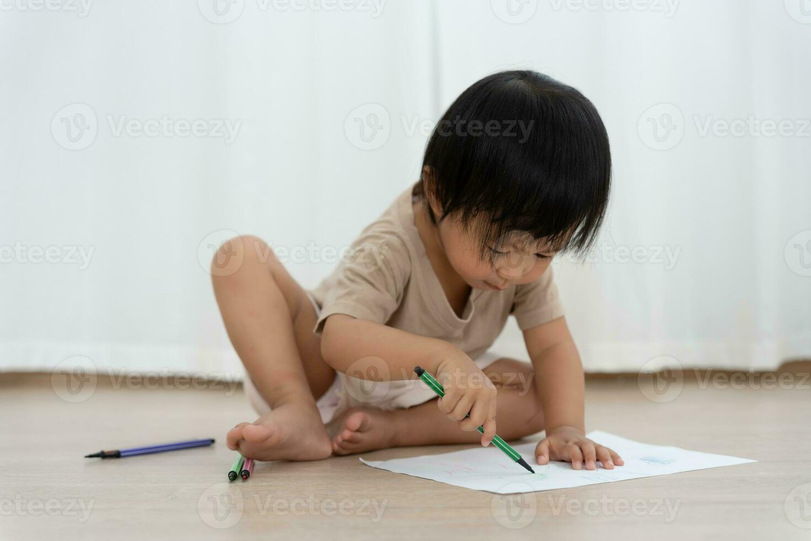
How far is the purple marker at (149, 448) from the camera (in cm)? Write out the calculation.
Edges: (84, 457), (215, 442)
Real span across the view ≈ 16.1 cm
Apparent span = √((215 − 84)² + (457 − 442)²) = 132 px
Focal length ≈ 730 px
Depth = focal length × real span / apparent span = 730 × 16.1 / 132 = 89.0 cm
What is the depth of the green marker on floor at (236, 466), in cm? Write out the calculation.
Edges: (243, 455), (230, 481)
Real span across the view ≈ 2.9 cm
Apparent span = √((243 − 230)² + (481 − 455)²) = 29 px
Depth = focal length × real span / apparent span = 730 × 2.9 / 29 = 73.0 cm
